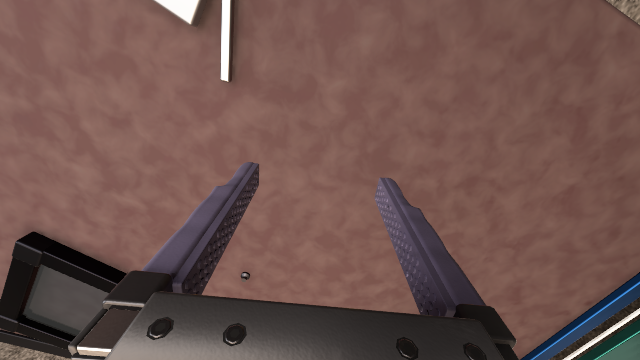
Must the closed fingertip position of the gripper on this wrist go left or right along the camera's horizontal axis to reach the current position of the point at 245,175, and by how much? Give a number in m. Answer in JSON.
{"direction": "left", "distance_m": 0.043}

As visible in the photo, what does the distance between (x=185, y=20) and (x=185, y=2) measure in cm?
2.2

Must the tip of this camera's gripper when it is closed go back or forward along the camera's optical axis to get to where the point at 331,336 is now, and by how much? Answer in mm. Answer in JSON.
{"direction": "back", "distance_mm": 115}

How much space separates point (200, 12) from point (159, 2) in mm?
53

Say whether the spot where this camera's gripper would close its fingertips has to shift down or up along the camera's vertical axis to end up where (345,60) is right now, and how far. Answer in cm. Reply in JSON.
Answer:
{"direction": "up", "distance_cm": 19.5}

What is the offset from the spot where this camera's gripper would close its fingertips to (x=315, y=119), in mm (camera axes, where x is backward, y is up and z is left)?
(-269, 109, 7)

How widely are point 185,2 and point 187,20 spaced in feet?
0.071

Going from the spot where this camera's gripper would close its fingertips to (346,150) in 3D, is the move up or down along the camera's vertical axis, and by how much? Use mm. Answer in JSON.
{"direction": "up", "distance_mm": 57}

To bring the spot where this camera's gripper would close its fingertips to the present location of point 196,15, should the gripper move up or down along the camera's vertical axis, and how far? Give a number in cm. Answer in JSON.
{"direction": "up", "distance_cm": 24.1}

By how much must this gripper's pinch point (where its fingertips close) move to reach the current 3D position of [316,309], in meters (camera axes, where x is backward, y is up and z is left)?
(0.110, -0.030, 0.000)

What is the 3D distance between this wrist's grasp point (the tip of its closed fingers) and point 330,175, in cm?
31.6

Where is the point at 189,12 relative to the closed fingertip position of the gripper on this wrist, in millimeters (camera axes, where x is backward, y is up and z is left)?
(-183, 242, 187)

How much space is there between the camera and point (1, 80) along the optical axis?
0.414 m

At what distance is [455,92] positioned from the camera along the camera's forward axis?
41.7 cm

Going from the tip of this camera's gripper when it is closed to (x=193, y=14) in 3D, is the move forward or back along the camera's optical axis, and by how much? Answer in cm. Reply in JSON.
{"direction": "forward", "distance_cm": 18.5}

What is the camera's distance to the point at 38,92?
0.421 metres

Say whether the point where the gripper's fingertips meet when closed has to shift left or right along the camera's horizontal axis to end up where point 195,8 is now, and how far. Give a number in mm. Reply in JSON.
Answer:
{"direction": "left", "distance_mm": 177}

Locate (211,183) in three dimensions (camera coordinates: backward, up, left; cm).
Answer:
(-49.3, -0.7, 21.9)

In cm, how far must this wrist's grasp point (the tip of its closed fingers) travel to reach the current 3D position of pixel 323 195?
33.6

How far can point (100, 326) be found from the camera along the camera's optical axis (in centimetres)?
5.7
